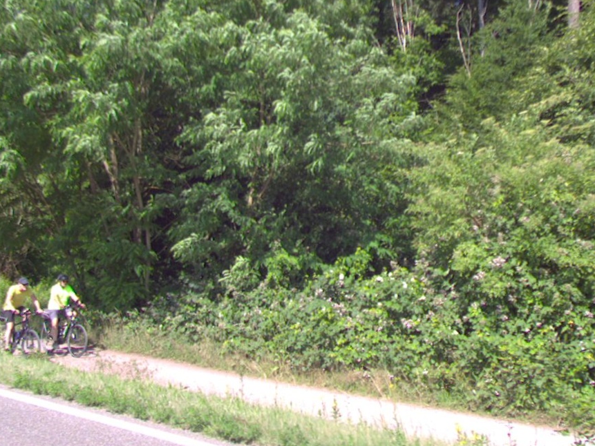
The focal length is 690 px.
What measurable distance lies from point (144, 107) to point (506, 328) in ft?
28.6

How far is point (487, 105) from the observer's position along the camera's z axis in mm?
28384

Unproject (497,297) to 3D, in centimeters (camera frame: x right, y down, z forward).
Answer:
(349, 128, 1202)

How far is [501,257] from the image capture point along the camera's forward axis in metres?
12.5

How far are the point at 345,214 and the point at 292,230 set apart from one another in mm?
1803

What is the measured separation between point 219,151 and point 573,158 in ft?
25.4

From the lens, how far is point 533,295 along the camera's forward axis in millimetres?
12180

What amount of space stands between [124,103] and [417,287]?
7.09 meters

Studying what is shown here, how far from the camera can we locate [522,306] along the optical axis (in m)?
12.1

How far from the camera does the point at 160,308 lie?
18193mm

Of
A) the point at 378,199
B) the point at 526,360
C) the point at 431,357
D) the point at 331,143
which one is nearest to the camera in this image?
the point at 526,360

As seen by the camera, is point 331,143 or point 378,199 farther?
point 378,199

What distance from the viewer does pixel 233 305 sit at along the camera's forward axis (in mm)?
16261

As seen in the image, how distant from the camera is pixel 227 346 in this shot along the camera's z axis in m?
14.8

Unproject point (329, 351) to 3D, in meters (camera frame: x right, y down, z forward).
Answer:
(0.58, 2.30, 12.60)

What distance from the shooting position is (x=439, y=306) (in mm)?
12157

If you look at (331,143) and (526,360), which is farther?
(331,143)

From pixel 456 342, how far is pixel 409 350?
0.81 meters

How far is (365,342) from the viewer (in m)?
13.1

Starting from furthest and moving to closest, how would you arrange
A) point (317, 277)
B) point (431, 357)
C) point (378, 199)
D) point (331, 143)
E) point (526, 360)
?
point (378, 199) → point (317, 277) → point (331, 143) → point (431, 357) → point (526, 360)

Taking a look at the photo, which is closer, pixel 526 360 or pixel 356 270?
pixel 526 360

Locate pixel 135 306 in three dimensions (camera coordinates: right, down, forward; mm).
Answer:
(-4200, 2099, 17768)

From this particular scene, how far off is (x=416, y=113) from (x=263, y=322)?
18.5 feet
